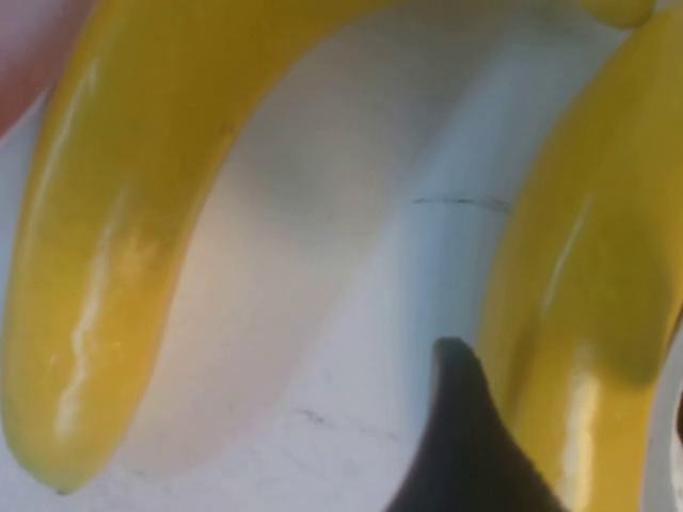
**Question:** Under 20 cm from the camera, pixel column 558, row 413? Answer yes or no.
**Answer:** Yes

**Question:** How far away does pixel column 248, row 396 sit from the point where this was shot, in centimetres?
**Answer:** The depth is 16.9 cm.

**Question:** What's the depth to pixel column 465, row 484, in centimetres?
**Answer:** About 6.9 cm.

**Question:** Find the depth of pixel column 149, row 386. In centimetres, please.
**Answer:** Pixel column 149, row 386 sits about 17.0 cm away.

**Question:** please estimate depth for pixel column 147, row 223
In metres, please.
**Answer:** The depth is 0.128 m.

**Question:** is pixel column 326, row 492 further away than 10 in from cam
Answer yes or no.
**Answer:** No

